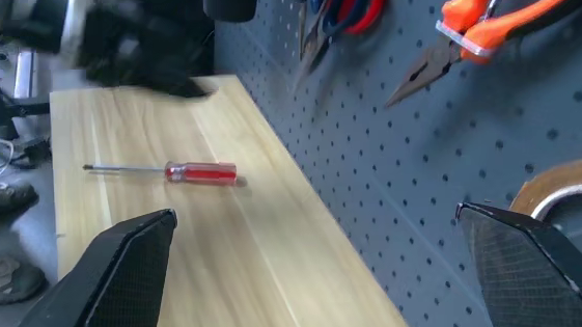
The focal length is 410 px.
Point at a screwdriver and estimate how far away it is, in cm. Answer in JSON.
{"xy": [221, 174], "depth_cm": 47.9}
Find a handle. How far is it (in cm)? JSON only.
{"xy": [334, 25], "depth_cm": 35.4}
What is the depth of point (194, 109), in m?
0.597
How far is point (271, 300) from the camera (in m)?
0.379
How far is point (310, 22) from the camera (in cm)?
41.6
